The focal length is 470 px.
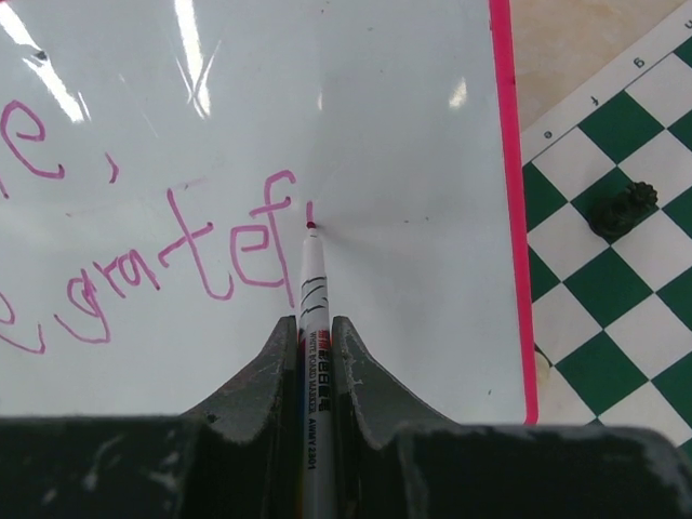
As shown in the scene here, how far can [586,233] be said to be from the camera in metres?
0.303

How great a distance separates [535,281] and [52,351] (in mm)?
294

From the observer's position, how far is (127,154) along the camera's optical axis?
186 millimetres

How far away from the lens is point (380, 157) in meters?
0.179

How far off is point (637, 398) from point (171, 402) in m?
0.277

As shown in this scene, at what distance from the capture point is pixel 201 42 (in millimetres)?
159

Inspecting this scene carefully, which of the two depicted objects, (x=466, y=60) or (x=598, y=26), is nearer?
(x=466, y=60)

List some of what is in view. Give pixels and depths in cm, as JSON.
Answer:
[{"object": "white marker", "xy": [311, 287], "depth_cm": 14.8}, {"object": "board", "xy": [393, 130], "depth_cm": 17.2}]

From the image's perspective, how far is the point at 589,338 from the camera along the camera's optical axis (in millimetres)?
292

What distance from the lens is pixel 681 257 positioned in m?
0.288

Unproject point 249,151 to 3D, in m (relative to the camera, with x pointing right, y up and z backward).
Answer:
(-0.038, 0.042, -0.182)

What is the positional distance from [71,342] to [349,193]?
17.9 centimetres

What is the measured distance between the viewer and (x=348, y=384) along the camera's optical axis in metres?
0.089

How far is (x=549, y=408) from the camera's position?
0.290m

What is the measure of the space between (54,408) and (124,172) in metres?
0.184

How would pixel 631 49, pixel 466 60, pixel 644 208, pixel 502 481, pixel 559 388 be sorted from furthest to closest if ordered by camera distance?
pixel 631 49 > pixel 559 388 > pixel 644 208 > pixel 466 60 > pixel 502 481

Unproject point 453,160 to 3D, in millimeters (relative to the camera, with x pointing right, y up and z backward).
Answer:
(40, 37, -177)

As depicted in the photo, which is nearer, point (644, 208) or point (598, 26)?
point (644, 208)
